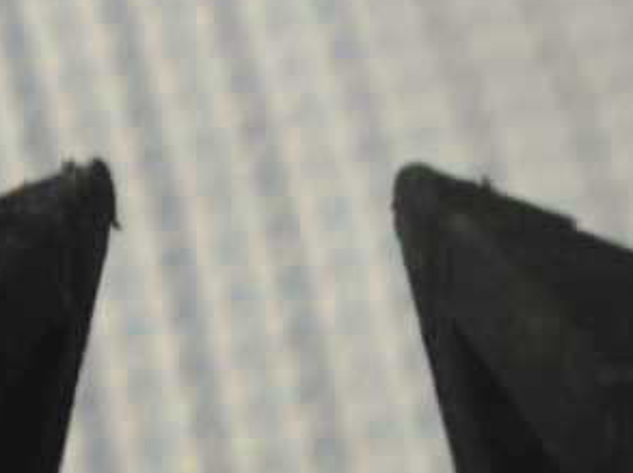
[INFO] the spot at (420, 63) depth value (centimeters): 38
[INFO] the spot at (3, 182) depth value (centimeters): 35
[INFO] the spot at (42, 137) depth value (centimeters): 35
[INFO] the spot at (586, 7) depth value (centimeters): 39
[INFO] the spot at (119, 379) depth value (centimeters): 34
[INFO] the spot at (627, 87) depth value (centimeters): 39
